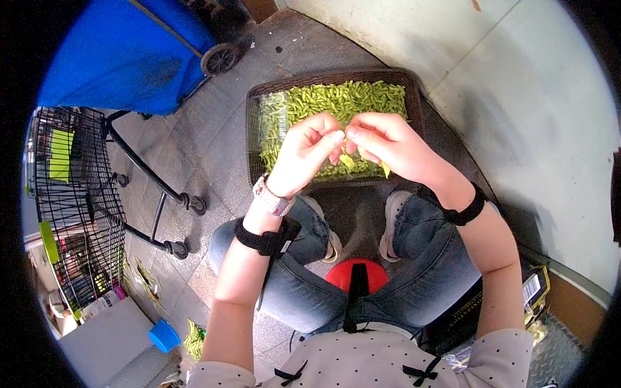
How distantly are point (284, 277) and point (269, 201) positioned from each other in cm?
18.9

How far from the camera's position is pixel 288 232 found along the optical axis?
1.016 ft

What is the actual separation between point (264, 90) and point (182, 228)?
2.698 ft

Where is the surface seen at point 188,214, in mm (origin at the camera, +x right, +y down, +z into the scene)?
(-702, 84, 845)

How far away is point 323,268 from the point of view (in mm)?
771

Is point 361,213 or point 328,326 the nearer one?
point 328,326

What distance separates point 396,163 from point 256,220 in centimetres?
17.8

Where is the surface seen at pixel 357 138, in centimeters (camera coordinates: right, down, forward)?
(3.2, -5.8, 18.6)

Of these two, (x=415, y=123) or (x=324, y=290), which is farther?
(x=415, y=123)

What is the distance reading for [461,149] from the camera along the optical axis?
673mm

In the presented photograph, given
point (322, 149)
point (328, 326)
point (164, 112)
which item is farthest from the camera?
point (164, 112)

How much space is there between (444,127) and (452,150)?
0.328 ft

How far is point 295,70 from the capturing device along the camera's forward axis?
2.333 ft

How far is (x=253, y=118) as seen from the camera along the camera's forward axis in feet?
2.18

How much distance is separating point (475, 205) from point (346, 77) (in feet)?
2.09

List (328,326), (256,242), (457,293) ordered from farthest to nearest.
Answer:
(328,326), (457,293), (256,242)

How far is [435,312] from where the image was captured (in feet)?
1.12

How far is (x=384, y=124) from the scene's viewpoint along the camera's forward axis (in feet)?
0.61

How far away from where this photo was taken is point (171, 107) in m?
0.82

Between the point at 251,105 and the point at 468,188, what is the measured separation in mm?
721

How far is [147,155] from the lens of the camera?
0.88 m

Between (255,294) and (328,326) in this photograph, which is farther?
(328,326)

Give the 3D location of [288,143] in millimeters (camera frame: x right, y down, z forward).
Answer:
(-41, -62, 214)
